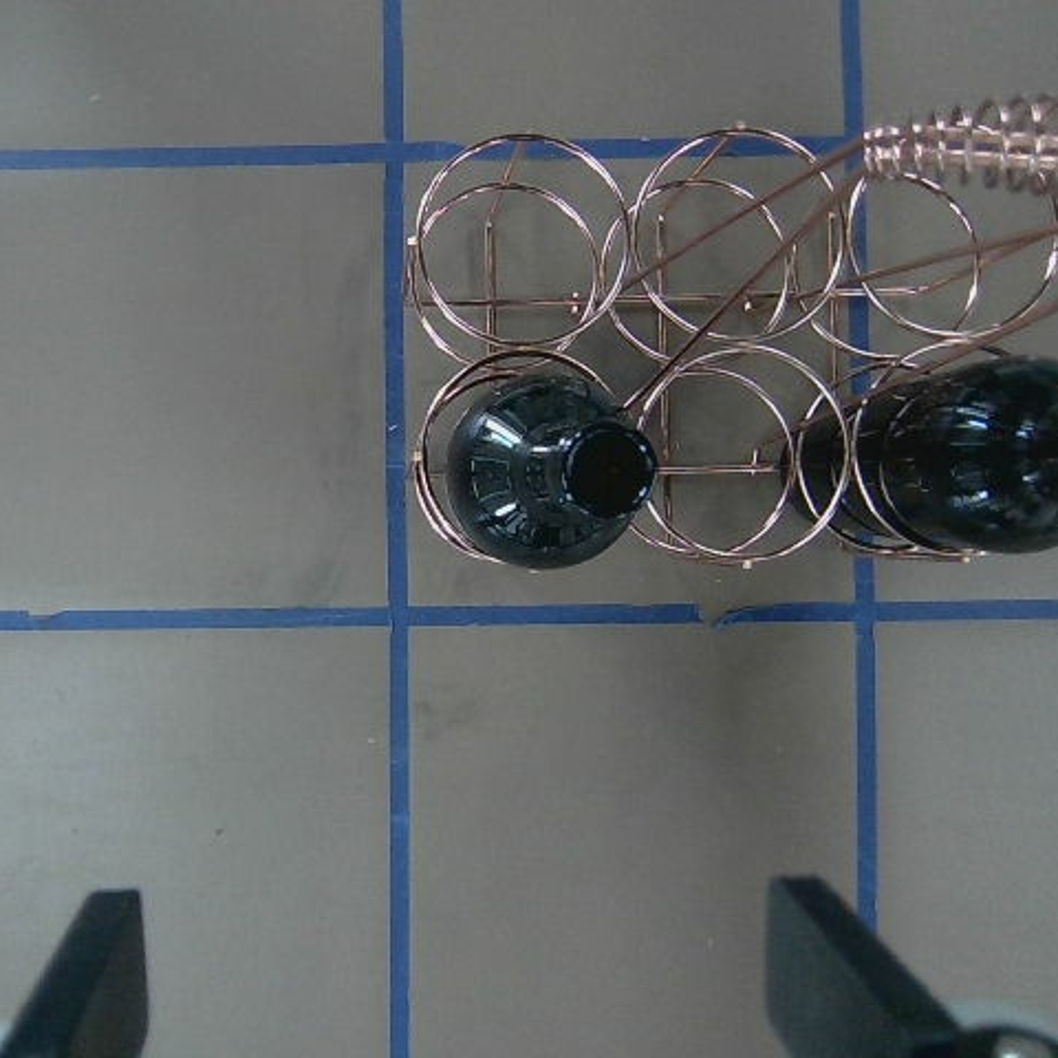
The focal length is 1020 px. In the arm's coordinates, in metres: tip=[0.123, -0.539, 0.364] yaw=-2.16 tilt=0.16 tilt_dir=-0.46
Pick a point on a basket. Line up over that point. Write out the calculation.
Basket: pixel (699, 307)
Going straight down, the gripper lands at: (415, 687)
Error right in the picture ≈ 0.149 m
Error up in the picture ≈ 0.191 m
Picture right, in the arm's axes = (cos(yaw), sin(yaw)) = (cos(-2.16), sin(-2.16)) = (-0.556, -0.831)
Picture up, in the arm's axes = (-sin(yaw), cos(yaw)) = (0.831, -0.556)
Move = error right · picture right + error up · picture up = 0.149 · (-0.556, -0.831) + 0.191 · (0.831, -0.556) = (0.076, -0.230) m
Goal = tip + move = (0.123, -0.539) + (0.076, -0.230) = (0.199, -0.769) m
Length of the move = √(0.076² + (-0.230)²) = 0.242 m
Lined up to begin with (within 0.02 m)? 0.242 ≥ 0.02, so no
